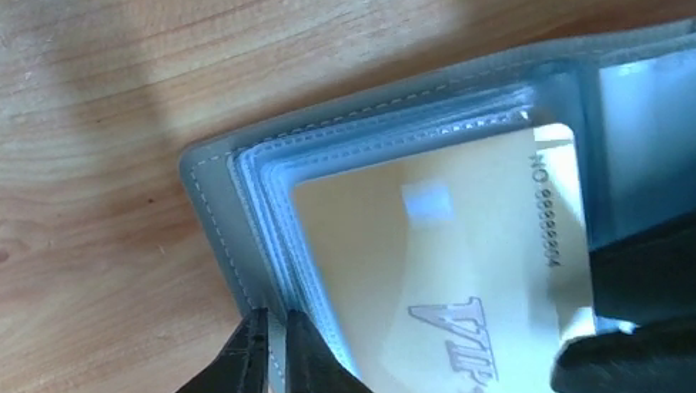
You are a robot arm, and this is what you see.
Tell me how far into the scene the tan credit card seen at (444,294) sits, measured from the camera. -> approximately 13.5cm
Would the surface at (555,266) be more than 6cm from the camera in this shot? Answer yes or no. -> yes
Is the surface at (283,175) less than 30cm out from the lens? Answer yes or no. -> yes
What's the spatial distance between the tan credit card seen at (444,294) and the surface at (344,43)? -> approximately 5.7cm
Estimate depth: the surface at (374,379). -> approximately 14.8cm
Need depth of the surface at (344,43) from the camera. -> approximately 13.1cm
